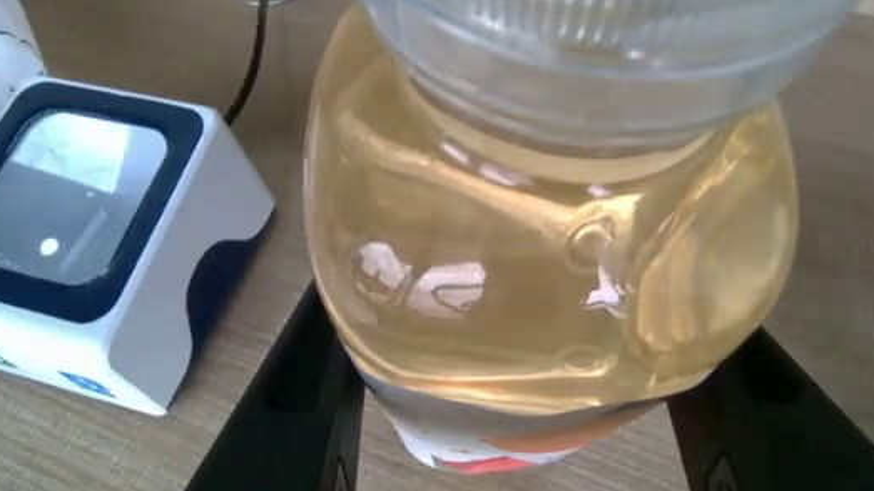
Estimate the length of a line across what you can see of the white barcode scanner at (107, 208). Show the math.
Real size ≈ 12.2 cm
Edges: (16, 372), (168, 101)
Size in the image = √((168 − 16)² + (372 − 101)²) = 311 px
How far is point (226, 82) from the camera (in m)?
0.295
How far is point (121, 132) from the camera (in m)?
0.206
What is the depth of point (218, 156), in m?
0.209
